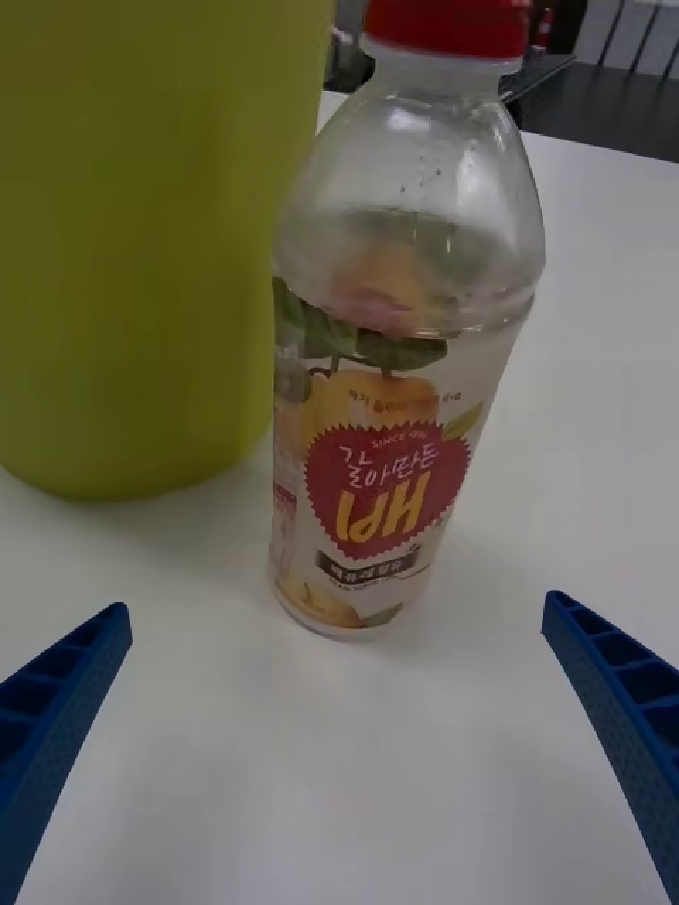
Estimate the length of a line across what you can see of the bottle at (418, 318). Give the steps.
Physical size ≈ 6.0 cm
Edge pixels: (275, 317), (523, 319)
Apparent size = √((523 - 275)² + (319 - 317)²) = 248 px
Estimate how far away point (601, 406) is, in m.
0.329
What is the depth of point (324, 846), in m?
0.167
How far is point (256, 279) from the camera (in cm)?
20.6
